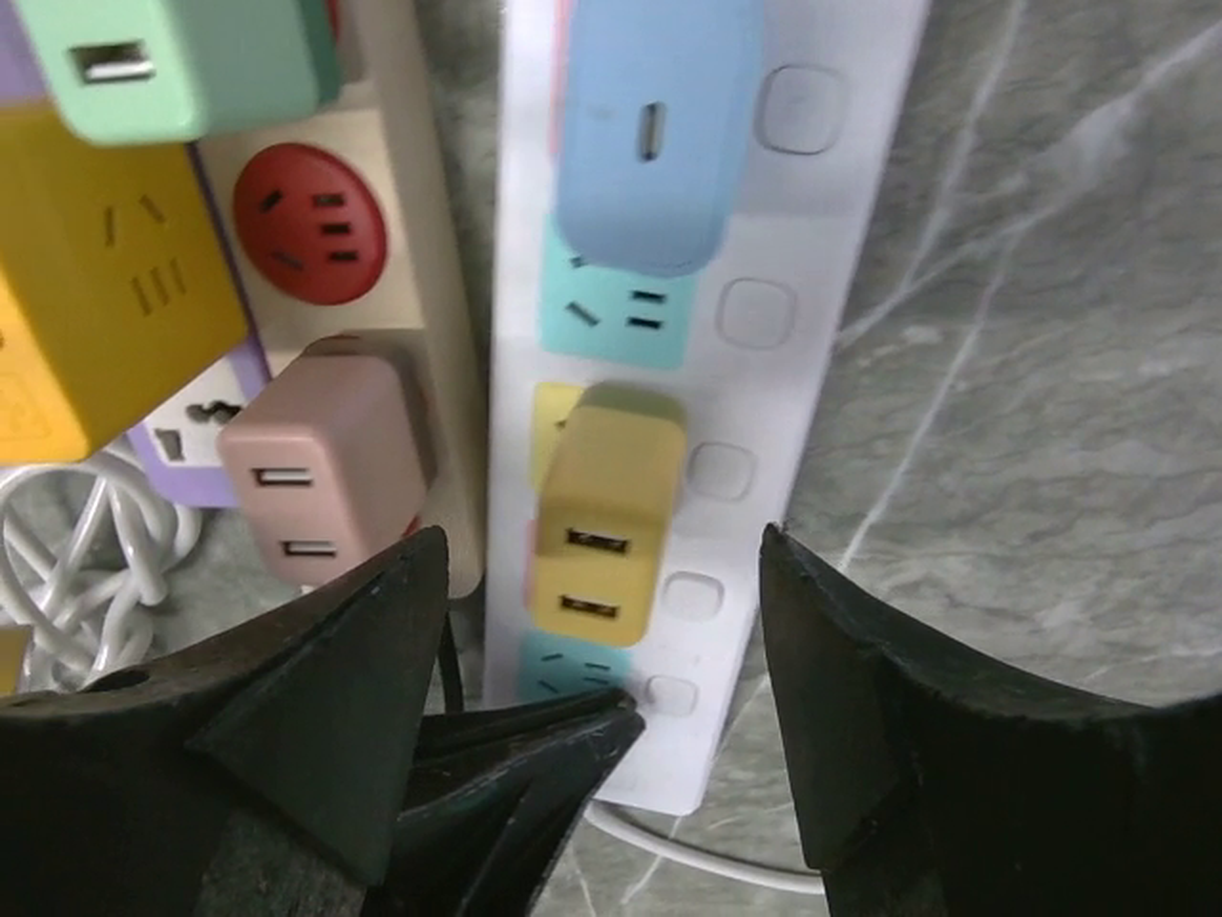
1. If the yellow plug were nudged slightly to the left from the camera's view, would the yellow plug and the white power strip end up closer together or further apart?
further apart
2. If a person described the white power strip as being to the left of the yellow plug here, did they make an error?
yes
